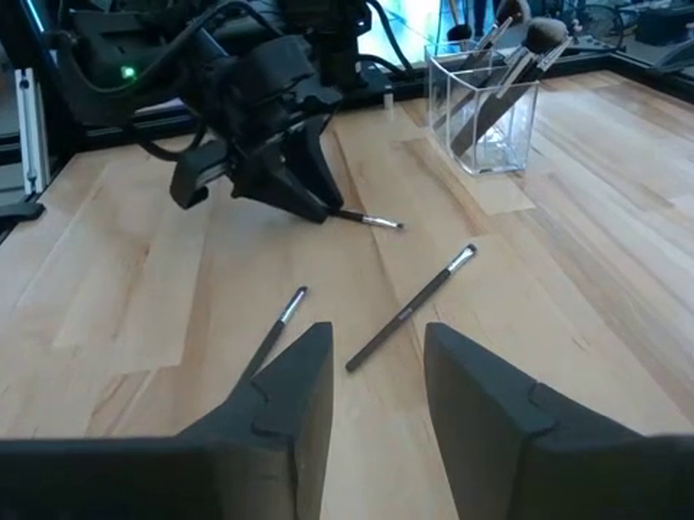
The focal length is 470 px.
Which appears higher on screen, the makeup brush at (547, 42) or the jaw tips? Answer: The makeup brush at (547, 42).
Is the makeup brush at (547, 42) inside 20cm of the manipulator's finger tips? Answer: No.
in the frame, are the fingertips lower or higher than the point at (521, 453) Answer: Higher.
